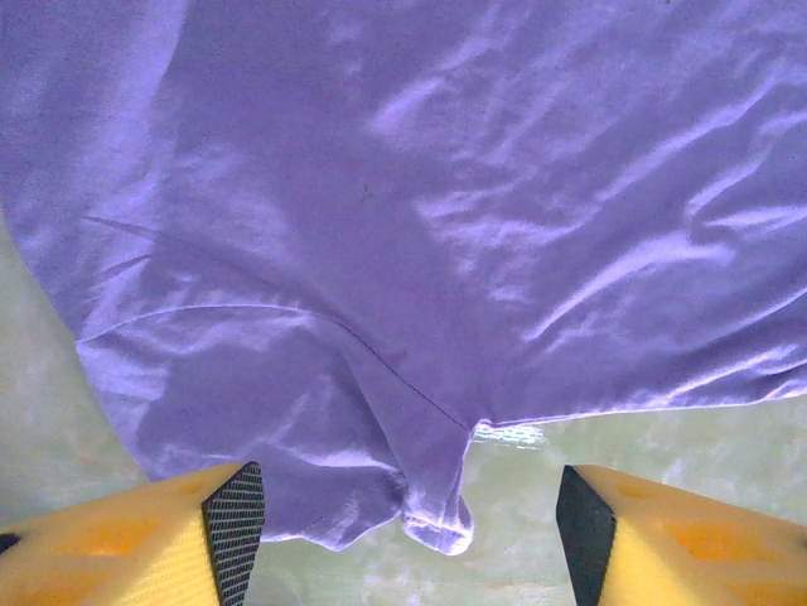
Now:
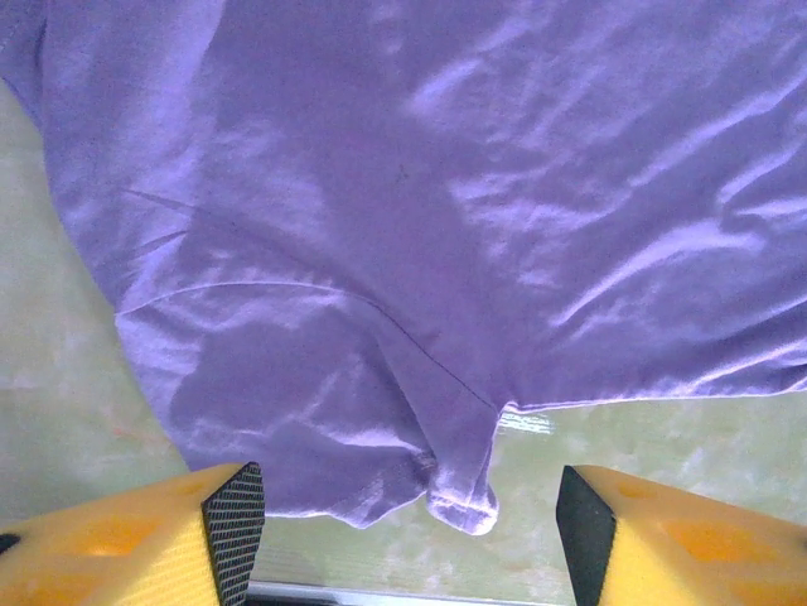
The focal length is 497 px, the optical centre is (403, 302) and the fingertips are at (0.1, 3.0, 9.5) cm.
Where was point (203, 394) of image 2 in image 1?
[171, 419]
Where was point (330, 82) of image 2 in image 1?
[291, 104]
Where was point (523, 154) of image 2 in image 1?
[489, 171]
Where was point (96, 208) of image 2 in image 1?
[53, 236]
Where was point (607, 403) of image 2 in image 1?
[582, 417]
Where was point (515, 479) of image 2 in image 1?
[493, 494]
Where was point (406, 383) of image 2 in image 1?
[376, 403]
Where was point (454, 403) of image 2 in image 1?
[424, 423]
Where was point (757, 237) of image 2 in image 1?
[727, 248]
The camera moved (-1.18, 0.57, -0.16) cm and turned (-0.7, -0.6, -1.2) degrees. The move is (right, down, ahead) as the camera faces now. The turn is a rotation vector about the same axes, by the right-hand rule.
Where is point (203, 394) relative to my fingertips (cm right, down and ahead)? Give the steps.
Match in image 1: (171, 419)
Lens distortion: small
Corrected for the turn = (171, 419) rotated by (0.7, 0.6, 1.2) degrees = (176, 407)
Parallax in x = 176 - 203 = -27 px
Pixels from centre = 176 - 403 = -227 px
Depth = (focal length × move right - pixels from centre × move ahead) / parallax = (497 × (-1.18) - (-227) × (-0.16)) / (-27) = (-586.46 - 36.32) / (-27) = -622.78 / (-27) = 23.1 cm
Right of the camera = (x - centre x) × depth / focal length = (203 - 403) × 23.1 / 497 = -9.3 cm
Down from the camera = (y - centre y) × depth / focal length = (394 - 302) × 23.1 / 497 = 4.3 cm
Offset = (right, down, depth) - fingertips = (-9.3, 4.3, 23.1) - (0.1, 3.0, 9.5) = (-9.4, 1.3, 13.6) cm
Between the fingers? no
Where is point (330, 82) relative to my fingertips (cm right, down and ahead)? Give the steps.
Match in image 1: (291, 104)
Lens distortion: small
Corrected for the turn = (291, 104) rotated by (0.7, 0.6, 1.2) degrees = (300, 95)
Parallax in x = 300 - 330 = -30 px
Pixels from centre = 300 - 403 = -103 px
Depth = (focal length × move right - pixels from centre × move ahead) / parallax = (497 × (-1.18) - (-103) × (-0.16)) / (-30) = (-586.46 - 16.48) / (-30) = -602.94 / (-30) = 20.1 cm
Right of the camera = (x - centre x) × depth / focal length = (330 - 403) × 20.1 / 497 = -3.0 cm
Down from the camera = (y - centre y) × depth / focal length = (82 - 302) × 20.1 / 497 = -8.9 cm
Offset = (right, down, depth) - fingertips = (-3.0, -8.9, 20.1) - (0.1, 3.0, 9.5) = (-3.1, -11.9, 10.6) cm
Between the fingers? no
